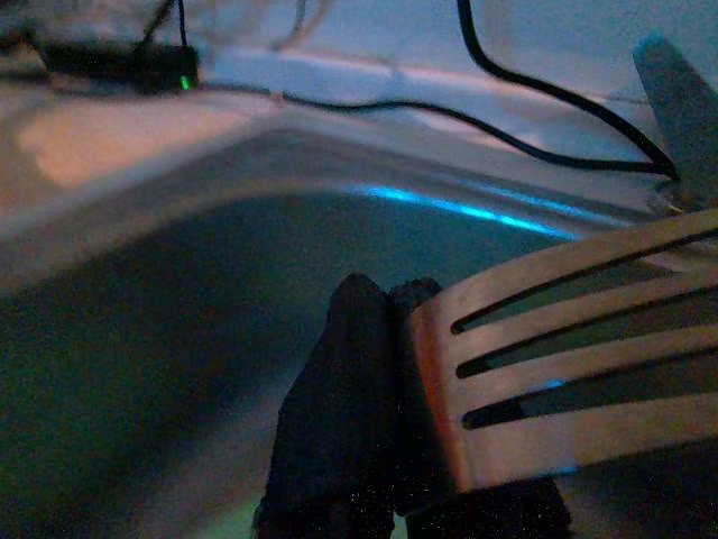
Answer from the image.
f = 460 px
- the spot at pixel (310, 53) depth value: 34.7 cm
- the spot at pixel (411, 216) camera distance: 24.6 cm
- the slotted metal spatula near (561, 372) distance from viewpoint: 5.9 cm
- the spot at pixel (156, 157) camera depth: 25.9 cm
- farther from camera (the spot at pixel (444, 386) vs the spot at pixel (232, 181)): The spot at pixel (232, 181)
- distance from camera to the spot at pixel (64, 100): 34.8 cm
